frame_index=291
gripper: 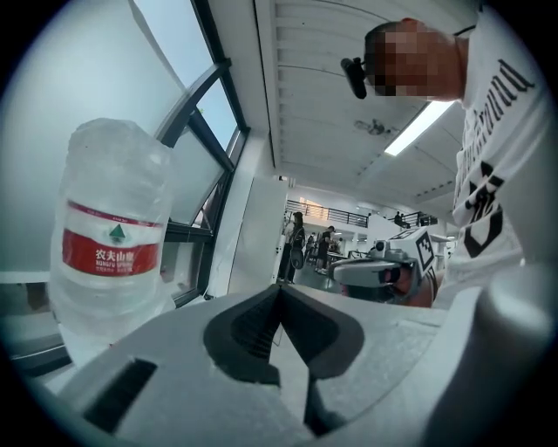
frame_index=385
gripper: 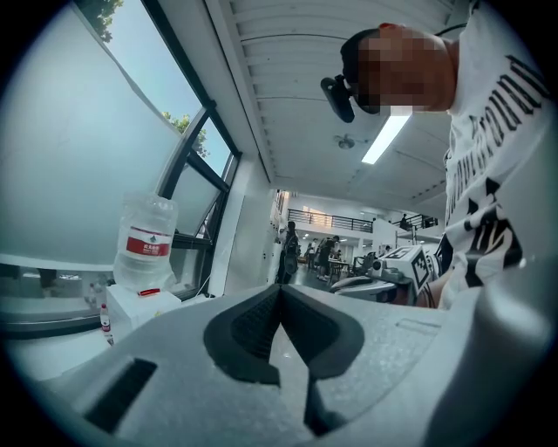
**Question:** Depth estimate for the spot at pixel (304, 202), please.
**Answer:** Roughly 453.7 centimeters.

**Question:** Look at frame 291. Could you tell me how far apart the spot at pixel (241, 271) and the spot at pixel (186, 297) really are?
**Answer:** Around 65.2 centimeters, point to point.

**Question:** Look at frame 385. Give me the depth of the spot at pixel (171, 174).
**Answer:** Approximately 91.3 centimeters.

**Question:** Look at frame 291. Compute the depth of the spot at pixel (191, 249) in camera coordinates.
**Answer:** The depth is 138.8 centimeters.

